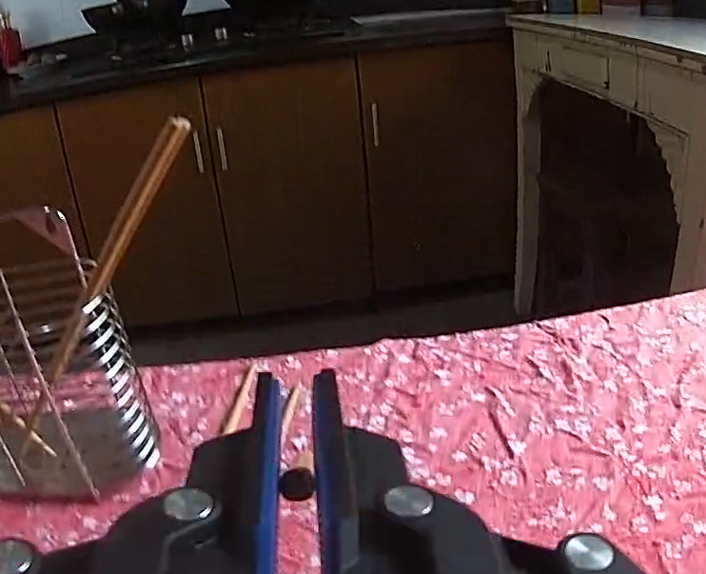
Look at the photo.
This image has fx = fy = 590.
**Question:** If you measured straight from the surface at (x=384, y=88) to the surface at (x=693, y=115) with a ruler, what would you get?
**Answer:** 0.82 m.

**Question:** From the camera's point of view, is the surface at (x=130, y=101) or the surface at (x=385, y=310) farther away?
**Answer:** The surface at (x=385, y=310).

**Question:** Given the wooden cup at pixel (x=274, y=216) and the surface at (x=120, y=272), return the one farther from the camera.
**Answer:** Not visible.

